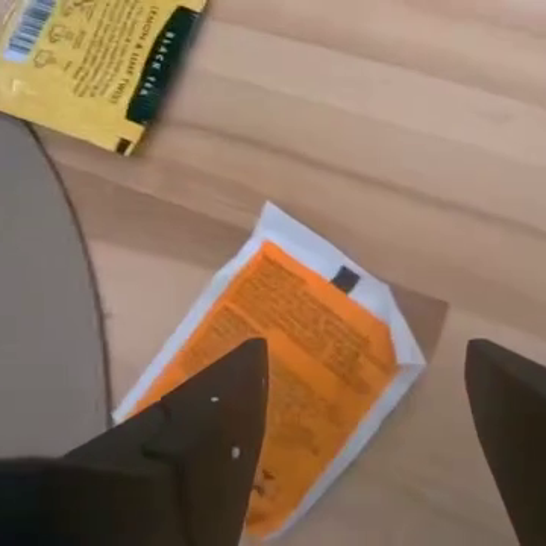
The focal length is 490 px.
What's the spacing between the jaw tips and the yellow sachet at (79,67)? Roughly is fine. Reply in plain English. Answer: The straight-line distance between the gripper tips and the yellow sachet at (79,67) is 0.15 meters.
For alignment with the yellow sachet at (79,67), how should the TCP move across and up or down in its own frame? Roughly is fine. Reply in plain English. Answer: The in-plane displacement from the gripper axis to the yellow sachet at (79,67) amounts to 0.10 meters to the left and 0.06 meters up.
